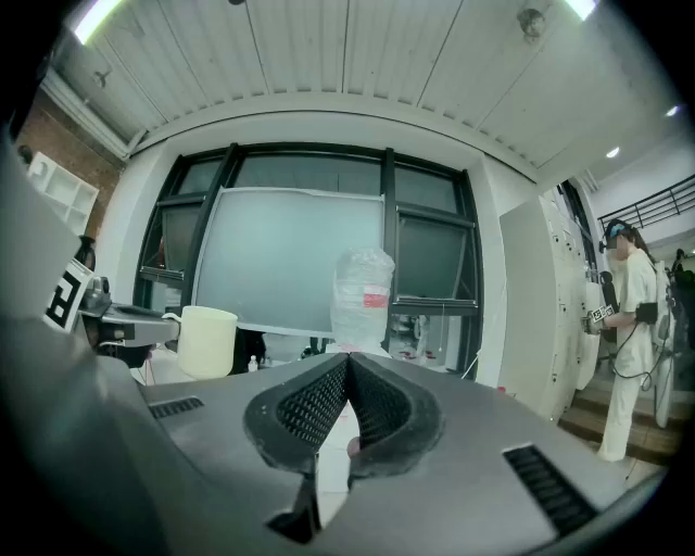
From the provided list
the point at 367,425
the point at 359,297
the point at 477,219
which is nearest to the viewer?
the point at 367,425

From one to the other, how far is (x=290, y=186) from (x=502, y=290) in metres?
2.138

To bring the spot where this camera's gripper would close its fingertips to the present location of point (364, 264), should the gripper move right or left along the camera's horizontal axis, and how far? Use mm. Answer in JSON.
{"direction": "right", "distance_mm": 72}

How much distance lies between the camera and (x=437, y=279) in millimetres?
1441

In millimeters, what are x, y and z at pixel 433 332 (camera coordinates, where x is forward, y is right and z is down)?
(1493, 851, 601)

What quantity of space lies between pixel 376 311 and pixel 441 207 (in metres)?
1.521

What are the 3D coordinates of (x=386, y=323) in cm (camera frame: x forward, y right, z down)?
(72.8, 17.0, 23.0)

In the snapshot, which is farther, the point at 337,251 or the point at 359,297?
the point at 337,251

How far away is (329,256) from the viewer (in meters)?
1.346

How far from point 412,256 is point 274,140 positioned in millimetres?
1900

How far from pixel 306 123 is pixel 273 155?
1.794 ft

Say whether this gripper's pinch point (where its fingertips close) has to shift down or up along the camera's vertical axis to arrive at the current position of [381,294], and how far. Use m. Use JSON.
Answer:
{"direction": "down", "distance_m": 0.042}

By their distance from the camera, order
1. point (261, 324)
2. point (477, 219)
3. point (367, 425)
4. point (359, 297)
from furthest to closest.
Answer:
point (477, 219) → point (261, 324) → point (359, 297) → point (367, 425)

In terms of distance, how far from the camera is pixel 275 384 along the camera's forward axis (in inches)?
2.49

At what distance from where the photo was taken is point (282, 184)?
1.479 metres

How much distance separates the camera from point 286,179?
148.9 centimetres

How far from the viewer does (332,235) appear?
4.504 feet

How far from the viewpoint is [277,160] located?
152.1cm

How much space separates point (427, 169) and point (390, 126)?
653 millimetres

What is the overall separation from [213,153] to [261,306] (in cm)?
200.0

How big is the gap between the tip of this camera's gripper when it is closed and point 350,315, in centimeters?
57.9

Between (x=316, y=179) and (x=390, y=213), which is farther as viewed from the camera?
(x=316, y=179)

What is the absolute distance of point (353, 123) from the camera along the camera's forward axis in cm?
122.4

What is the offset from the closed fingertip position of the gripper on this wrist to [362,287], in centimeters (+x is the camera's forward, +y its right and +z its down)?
(57.6, 6.2, 0.6)

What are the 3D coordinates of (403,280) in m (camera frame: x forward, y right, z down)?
(1.366, 0.465, 0.066)

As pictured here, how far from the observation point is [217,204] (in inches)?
53.22
